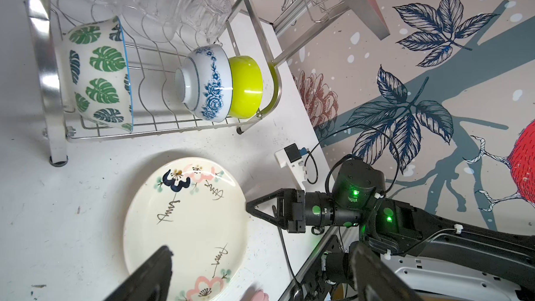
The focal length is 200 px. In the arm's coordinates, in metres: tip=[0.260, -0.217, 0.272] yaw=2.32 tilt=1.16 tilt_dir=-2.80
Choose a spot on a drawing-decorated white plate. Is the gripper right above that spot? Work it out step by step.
Drawing-decorated white plate: at (186, 213)
Where the gripper would land: (127, 262)
Offset right in the image ≈ 0.064 m
Offset up in the image ≈ 0.063 m
Image right, in the arm's axes = (cos(yaw), sin(yaw)) = (cos(2.32), sin(2.32)) = (-0.681, 0.732)
Image up, in the arm's axes = (-sin(yaw), cos(yaw)) = (-0.732, -0.681)
Move = offset right · image right + offset up · image up = 0.064 · (-0.681, 0.732) + 0.063 · (-0.732, -0.681) = (-0.090, 0.004) m
New position = tip + move = (0.260, -0.217) + (-0.090, 0.004) = (0.170, -0.213) m
Distance to move = √((-0.090)² + 0.004²) = 0.090 m
Lined up (within 0.02 m)? 0.090 ≥ 0.02, so no
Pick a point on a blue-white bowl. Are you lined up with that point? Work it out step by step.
Blue-white bowl: at (204, 81)
Where the gripper would land: (127, 262)
Offset right in the image ≈ 0.009 m
Offset up in the image ≈ 0.205 m
Image right, in the arm's axes = (cos(yaw), sin(yaw)) = (cos(2.32), sin(2.32)) = (-0.681, 0.732)
Image up, in the arm's axes = (-sin(yaw), cos(yaw)) = (-0.732, -0.681)
Move = offset right · image right + offset up · image up = 0.009 · (-0.681, 0.732) + 0.205 · (-0.732, -0.681) = (-0.156, -0.133) m
New position = tip + move = (0.260, -0.217) + (-0.156, -0.133) = (0.104, -0.350) m
Distance to move = √((-0.156)² + (-0.133)²) = 0.205 m
Lined up (within 0.02 m)? 0.205 ≥ 0.02, so no
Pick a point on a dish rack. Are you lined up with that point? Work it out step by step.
Dish rack: at (153, 56)
Where the gripper would land: (127, 262)
Offset right in the image ≈ -0.048 m (measured in the arm's xy plane; from this camera angle, the point appears right of the landing spot)
Offset up in the image ≈ 0.322 m
Image right, in the arm's axes = (cos(yaw), sin(yaw)) = (cos(2.32), sin(2.32)) = (-0.681, 0.732)
Image up, in the arm's axes = (-sin(yaw), cos(yaw)) = (-0.732, -0.681)
Move = offset right · image right + offset up · image up = -0.048 · (-0.681, 0.732) + 0.322 · (-0.732, -0.681) = (-0.203, -0.254) m
New position = tip + move = (0.260, -0.217) + (-0.203, -0.254) = (0.057, -0.471) m
Distance to move = √((-0.203)² + (-0.254)²) = 0.325 m
Lined up (within 0.02 m)? 0.325 ≥ 0.02, so no
